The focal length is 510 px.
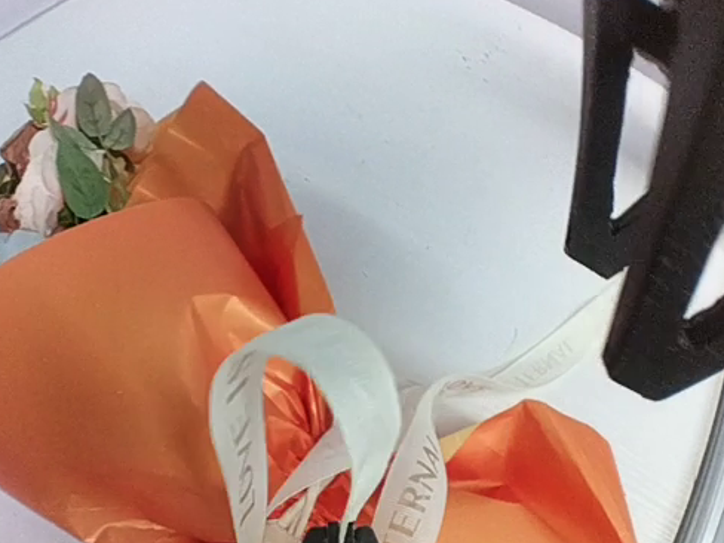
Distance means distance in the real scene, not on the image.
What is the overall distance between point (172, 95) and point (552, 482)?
1.185ft

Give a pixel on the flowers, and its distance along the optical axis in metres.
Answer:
(68, 162), 0.223 metres

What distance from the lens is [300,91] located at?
14.49 inches

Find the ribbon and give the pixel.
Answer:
(328, 384)

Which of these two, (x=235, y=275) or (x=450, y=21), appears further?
(x=450, y=21)

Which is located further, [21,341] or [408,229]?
[408,229]

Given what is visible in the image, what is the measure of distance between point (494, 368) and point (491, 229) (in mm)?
95

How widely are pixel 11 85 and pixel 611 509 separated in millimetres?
532

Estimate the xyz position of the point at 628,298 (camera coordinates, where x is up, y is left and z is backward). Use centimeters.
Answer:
(-0.4, -4.3, -7.4)

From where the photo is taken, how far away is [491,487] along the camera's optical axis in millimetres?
200

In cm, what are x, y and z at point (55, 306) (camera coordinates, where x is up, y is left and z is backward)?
(-1.1, 10.2, -14.7)

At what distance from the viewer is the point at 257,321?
0.173 metres

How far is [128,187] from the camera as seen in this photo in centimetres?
23.5

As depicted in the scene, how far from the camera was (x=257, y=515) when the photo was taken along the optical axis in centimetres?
12.2

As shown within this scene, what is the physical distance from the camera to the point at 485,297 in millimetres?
288

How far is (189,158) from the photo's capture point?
229 mm

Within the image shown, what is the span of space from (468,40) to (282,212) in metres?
0.308

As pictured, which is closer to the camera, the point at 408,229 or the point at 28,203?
the point at 28,203

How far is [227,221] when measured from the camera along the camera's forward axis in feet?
0.760
